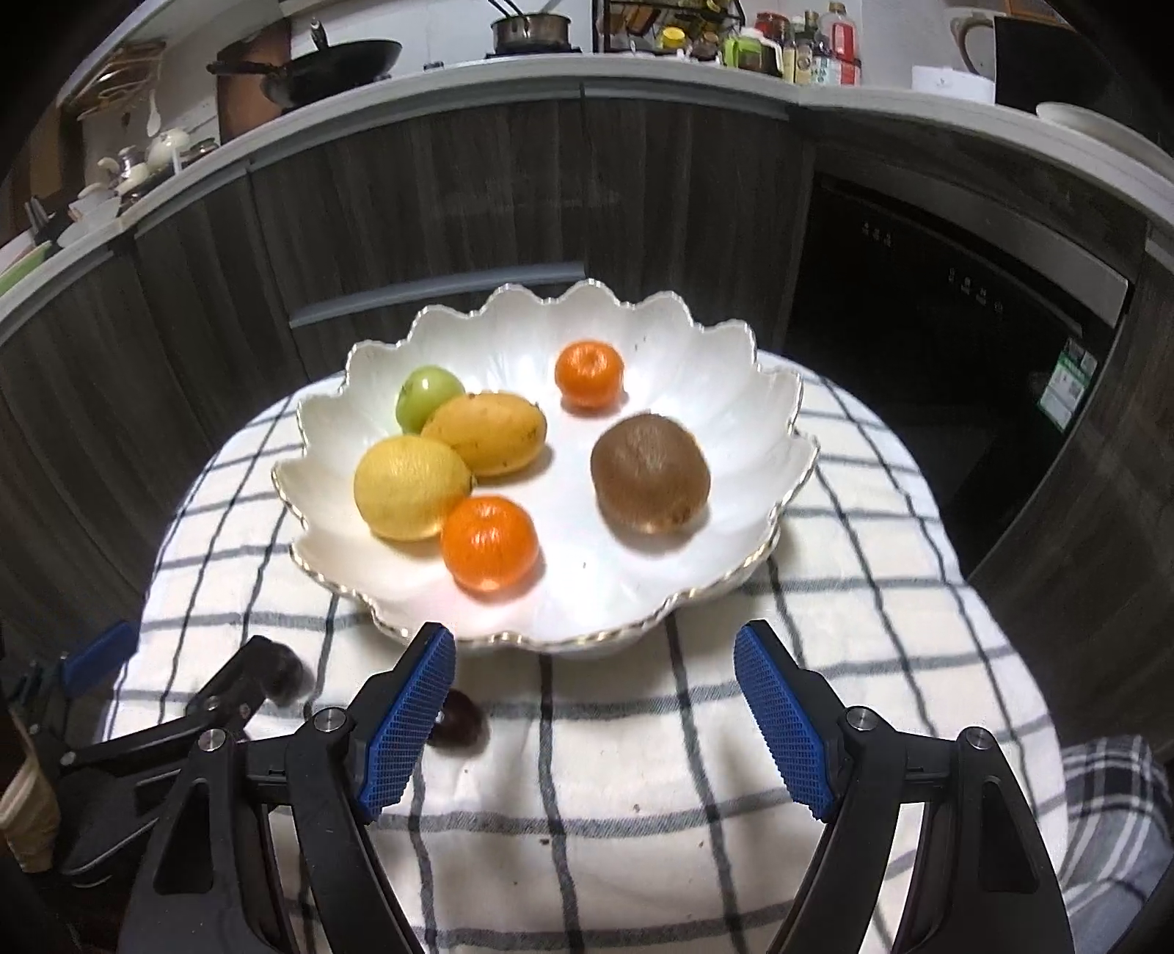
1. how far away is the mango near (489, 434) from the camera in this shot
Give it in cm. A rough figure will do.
24 cm
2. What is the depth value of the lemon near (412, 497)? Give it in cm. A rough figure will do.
20 cm
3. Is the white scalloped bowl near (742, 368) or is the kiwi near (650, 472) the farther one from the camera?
the white scalloped bowl
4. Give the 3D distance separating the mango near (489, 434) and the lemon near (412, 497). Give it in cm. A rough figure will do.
6 cm
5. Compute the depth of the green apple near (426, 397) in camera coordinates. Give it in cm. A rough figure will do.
26 cm
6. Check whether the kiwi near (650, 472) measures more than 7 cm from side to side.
no
